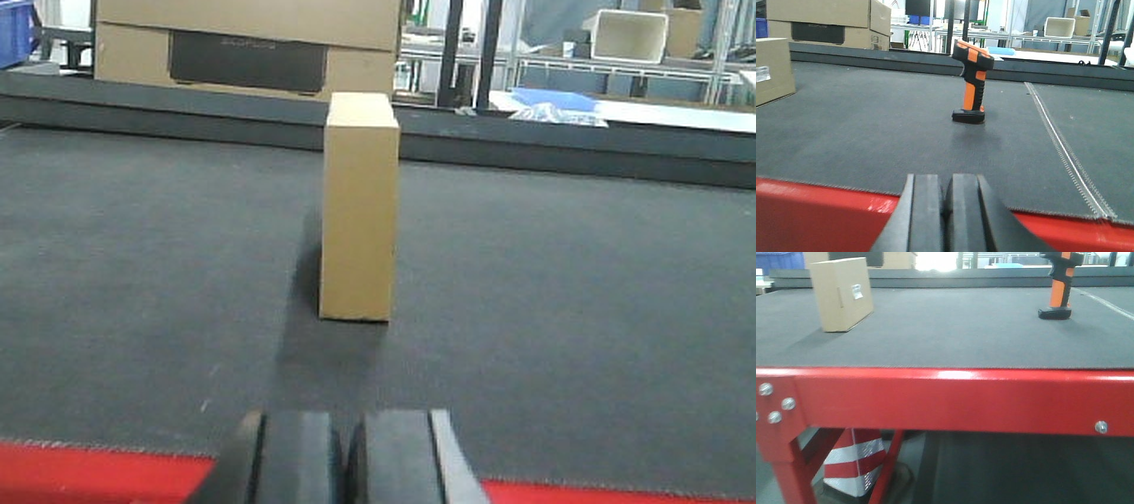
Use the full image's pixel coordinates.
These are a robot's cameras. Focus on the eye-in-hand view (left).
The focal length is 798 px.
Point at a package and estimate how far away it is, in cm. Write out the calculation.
Pixel: (359, 205)
Opposite edges: (323, 206), (397, 207)
Span in pixels = sqrt((397 - 323)**2 + (207 - 206)**2) = 74 px
True span ~ 5.3 cm
Depth = focal length * true span / span in pixels = 798 * 5.3 / 74 = 57.2 cm
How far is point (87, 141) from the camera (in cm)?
119.6
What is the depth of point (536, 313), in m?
0.666
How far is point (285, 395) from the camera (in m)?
0.489
